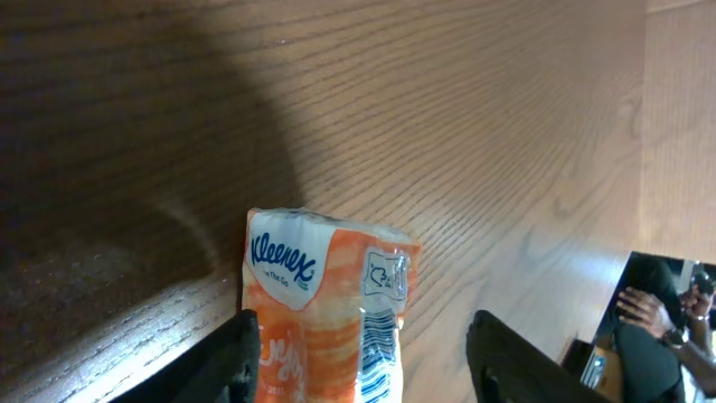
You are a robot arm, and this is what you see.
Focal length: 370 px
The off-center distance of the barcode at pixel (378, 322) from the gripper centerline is 0.2 inches right.
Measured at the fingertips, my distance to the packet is 1.0 inches.
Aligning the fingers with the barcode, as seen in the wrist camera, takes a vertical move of 0.4 inches up.
